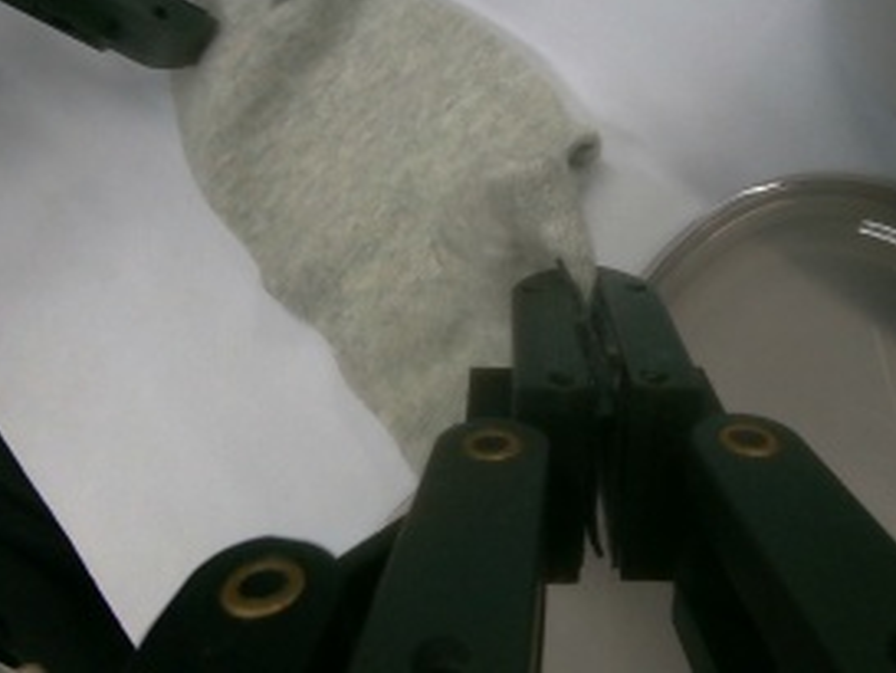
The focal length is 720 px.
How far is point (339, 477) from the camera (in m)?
0.151
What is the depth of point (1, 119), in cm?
20.5
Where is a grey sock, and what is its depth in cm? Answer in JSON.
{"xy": [388, 146], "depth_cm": 15.4}
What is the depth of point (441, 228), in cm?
13.9
